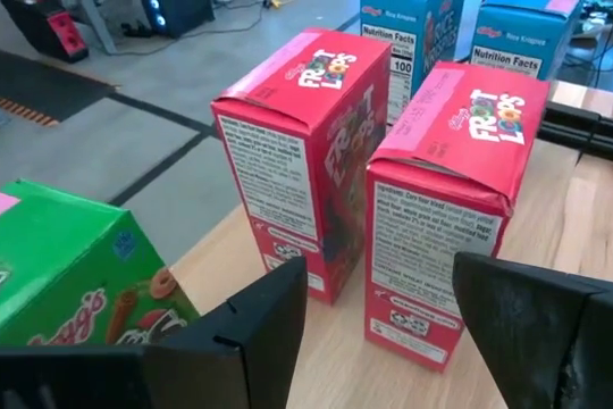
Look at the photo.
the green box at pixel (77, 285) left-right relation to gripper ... left
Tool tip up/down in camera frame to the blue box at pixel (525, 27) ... up
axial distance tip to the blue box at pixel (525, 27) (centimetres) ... 10
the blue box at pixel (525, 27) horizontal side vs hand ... right
